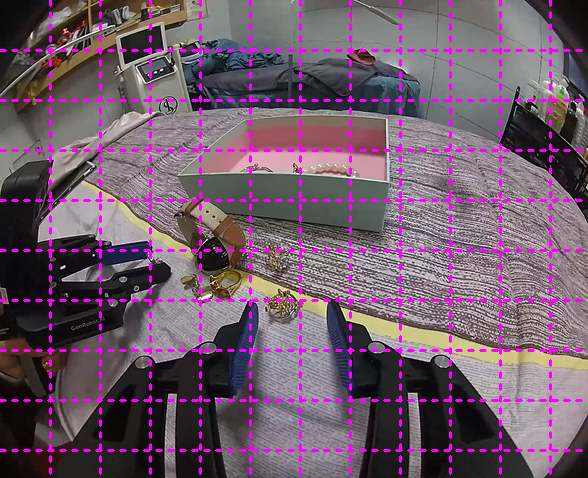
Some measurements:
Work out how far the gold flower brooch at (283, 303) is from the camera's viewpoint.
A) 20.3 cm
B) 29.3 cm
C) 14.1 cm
C
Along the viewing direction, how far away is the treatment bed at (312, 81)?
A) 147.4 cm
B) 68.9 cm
B
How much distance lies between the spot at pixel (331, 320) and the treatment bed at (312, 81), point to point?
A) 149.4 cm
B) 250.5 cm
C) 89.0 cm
C
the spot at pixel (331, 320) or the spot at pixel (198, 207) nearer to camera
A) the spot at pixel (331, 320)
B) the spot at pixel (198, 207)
A
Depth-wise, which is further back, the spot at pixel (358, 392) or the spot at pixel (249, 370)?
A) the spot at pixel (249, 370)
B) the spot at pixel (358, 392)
A
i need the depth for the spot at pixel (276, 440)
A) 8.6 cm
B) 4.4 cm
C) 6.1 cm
A
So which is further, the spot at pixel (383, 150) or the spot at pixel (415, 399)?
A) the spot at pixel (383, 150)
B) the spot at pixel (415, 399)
A
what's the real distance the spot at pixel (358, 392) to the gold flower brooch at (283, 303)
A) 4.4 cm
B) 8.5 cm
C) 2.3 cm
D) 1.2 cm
B
